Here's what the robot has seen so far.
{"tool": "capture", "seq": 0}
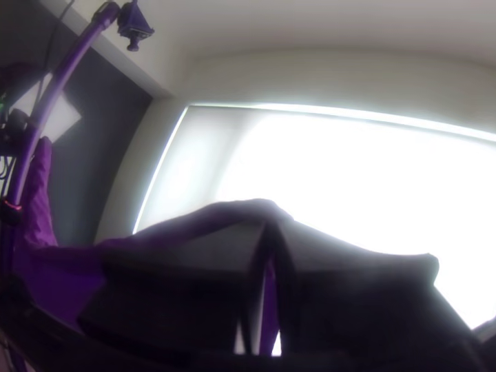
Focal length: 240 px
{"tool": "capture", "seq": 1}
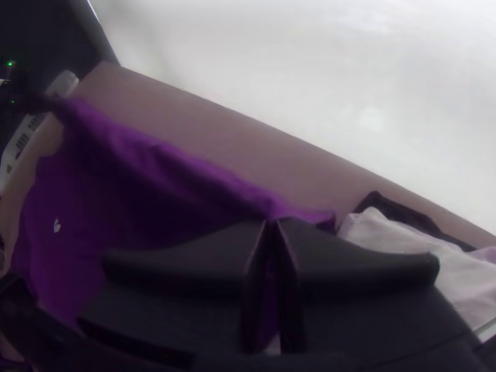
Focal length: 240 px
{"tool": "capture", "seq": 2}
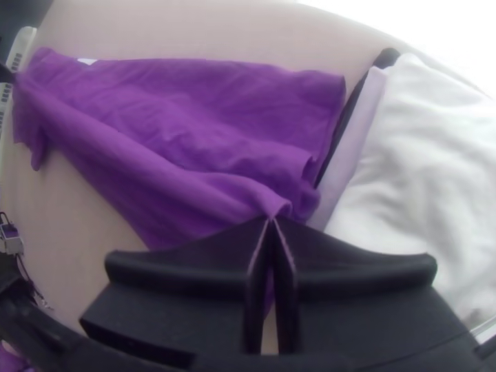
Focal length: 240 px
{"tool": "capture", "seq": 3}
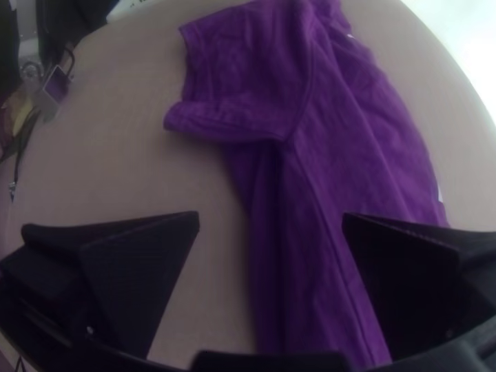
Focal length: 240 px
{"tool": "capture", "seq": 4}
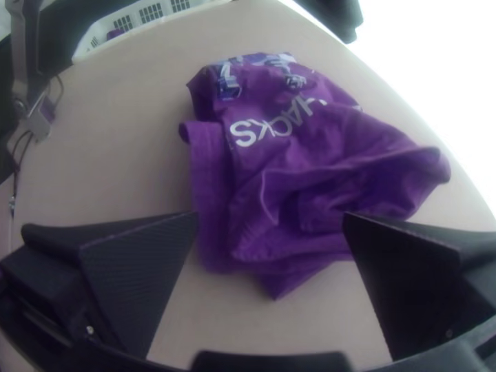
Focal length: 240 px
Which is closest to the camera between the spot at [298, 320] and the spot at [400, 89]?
The spot at [298, 320]
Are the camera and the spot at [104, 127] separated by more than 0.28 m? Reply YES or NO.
YES
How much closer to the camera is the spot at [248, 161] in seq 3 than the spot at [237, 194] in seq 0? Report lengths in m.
0.92 m
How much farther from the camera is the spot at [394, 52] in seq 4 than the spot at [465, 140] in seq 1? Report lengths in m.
0.16 m
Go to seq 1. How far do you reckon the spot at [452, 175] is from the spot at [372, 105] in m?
0.19 m
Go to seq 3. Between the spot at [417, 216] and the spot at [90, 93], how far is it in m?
0.46 m
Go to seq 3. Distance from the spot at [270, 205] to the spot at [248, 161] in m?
0.04 m
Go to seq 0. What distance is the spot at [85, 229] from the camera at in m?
1.64 m
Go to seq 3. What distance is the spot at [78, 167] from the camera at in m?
0.25 m
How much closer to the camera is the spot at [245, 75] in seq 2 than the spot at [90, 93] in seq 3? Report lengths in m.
0.12 m
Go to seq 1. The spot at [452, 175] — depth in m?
0.28 m
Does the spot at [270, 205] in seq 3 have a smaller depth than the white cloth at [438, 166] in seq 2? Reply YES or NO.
NO
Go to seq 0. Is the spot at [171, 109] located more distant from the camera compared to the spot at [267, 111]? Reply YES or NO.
YES
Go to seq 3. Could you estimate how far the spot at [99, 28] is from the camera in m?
0.44 m
